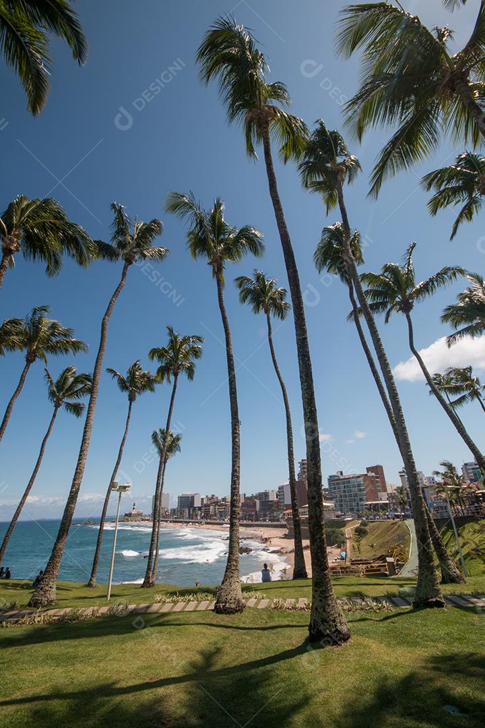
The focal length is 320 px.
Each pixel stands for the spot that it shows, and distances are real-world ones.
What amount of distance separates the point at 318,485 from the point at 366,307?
7.55 m

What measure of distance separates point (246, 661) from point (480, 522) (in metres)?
21.8

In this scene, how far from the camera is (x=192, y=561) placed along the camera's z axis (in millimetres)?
54781

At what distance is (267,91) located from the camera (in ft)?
34.8

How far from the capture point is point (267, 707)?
4426 millimetres

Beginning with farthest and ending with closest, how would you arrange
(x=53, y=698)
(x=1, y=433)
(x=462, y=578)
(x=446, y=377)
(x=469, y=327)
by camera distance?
(x=446, y=377) > (x=469, y=327) > (x=1, y=433) > (x=462, y=578) > (x=53, y=698)

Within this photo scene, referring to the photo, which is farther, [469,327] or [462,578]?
[469,327]

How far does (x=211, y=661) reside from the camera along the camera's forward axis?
604 centimetres

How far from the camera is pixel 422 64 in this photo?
7.18 metres

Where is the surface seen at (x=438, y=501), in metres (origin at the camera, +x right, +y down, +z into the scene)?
(42.63, 29.76, 68.94)

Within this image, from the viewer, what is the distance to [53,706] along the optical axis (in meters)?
4.26

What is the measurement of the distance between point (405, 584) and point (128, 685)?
1209 centimetres

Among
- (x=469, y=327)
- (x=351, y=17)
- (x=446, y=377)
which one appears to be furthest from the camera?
(x=446, y=377)

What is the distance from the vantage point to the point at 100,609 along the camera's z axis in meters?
10.5

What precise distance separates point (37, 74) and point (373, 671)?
14753 mm

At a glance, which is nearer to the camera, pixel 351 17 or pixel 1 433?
pixel 351 17

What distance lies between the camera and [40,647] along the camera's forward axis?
667 centimetres

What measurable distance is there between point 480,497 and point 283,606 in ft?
78.7

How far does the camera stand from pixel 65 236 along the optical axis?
11594mm

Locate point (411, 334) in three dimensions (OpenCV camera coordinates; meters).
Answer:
(10.27, -1.82, 19.25)

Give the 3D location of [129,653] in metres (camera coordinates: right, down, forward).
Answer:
(-2.18, 5.58, 6.12)

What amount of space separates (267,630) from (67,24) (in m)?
15.6

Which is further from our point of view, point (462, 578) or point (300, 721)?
point (462, 578)
